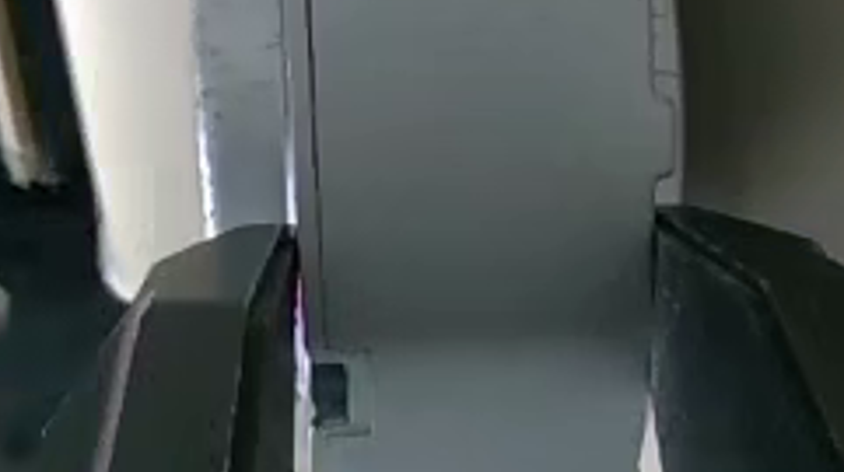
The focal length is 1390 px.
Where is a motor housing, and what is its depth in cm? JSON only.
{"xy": [478, 78], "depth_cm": 9.1}
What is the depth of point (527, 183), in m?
0.093
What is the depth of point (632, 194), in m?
0.093
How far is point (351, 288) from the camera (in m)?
0.096
